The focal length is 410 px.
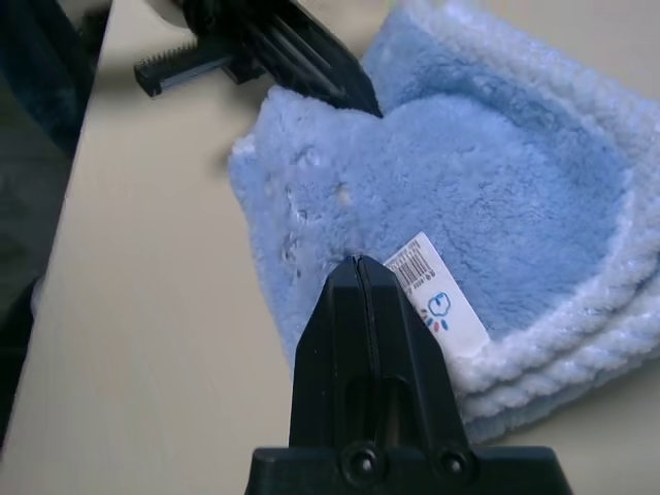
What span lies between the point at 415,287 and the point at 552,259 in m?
0.04

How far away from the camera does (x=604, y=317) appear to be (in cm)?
10.5

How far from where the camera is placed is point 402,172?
0.502ft

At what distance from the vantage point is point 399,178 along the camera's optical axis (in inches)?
5.97

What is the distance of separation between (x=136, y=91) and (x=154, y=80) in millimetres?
105

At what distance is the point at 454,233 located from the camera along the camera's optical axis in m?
0.13

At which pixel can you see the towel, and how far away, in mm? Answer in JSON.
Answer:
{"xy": [413, 165], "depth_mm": 154}

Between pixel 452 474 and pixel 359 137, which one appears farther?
pixel 359 137

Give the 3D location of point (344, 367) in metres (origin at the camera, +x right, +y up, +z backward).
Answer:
(0.004, -0.025, -0.083)

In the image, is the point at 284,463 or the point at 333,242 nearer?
the point at 284,463

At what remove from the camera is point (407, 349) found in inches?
3.42

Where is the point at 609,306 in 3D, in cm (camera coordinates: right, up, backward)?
(7.4, -1.5, -10.4)

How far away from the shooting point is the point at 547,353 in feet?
0.34

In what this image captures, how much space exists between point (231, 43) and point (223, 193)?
0.271 ft

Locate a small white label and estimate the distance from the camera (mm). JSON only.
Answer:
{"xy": [439, 293], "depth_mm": 122}

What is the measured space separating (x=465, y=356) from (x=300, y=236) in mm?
70

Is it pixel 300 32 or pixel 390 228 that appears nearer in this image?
pixel 390 228

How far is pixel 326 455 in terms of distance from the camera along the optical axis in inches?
2.49

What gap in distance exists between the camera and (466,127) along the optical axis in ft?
0.52
